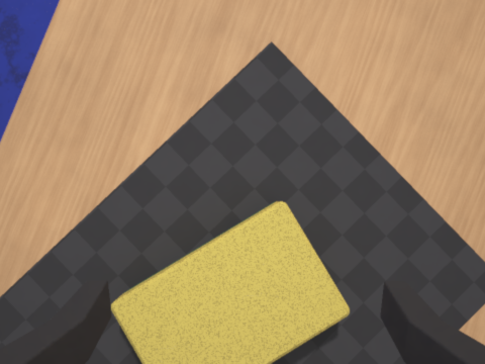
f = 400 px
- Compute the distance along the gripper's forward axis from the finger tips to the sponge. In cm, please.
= 9.9
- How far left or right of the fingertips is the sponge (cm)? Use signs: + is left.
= 0.6
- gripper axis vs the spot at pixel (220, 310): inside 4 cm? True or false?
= false
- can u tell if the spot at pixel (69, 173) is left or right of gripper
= left
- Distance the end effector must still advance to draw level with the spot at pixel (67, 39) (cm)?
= 17.4
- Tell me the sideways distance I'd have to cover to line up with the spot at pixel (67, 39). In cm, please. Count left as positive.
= 11.4
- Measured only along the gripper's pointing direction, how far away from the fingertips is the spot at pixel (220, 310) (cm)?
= 9.7
